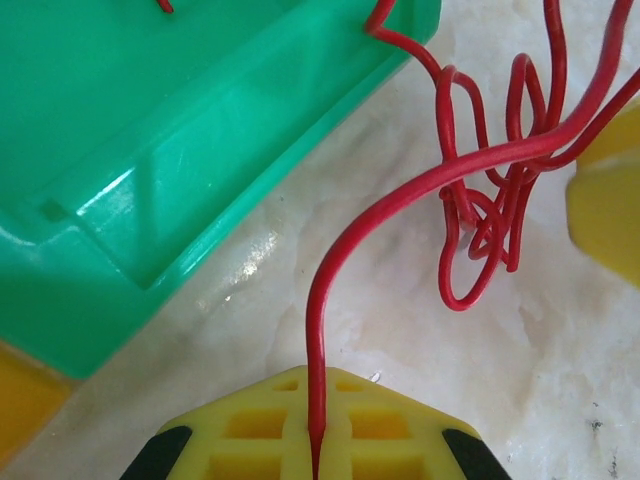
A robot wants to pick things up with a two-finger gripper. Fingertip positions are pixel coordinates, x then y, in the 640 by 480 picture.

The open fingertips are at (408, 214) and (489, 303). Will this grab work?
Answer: Yes

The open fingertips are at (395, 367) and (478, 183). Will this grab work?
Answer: No

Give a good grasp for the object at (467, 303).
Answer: [[413, 163], [486, 365]]

